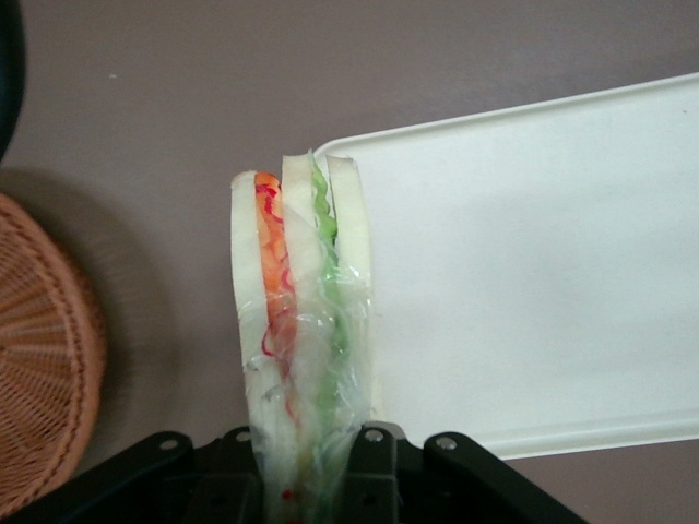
Based on this photo, what's the distance between the spot at pixel [440, 171] and the spot at pixel [671, 170]?
(A) 0.17 metres
(B) 0.08 metres
(A)
How far is the spot at pixel [75, 448] from the spot at pixel [68, 316]?
(A) 0.10 metres
(B) 0.02 metres
(C) 0.05 metres
(D) 0.20 metres
(A)
Find the distance between the spot at pixel [155, 361] and the spot at pixel [673, 69].
(A) 0.83 metres
(B) 0.46 metres
(C) 0.25 metres
(B)
distance camera the spot at pixel [440, 171]
(A) 0.07 metres
(B) 0.32 metres
(C) 0.15 metres
(B)
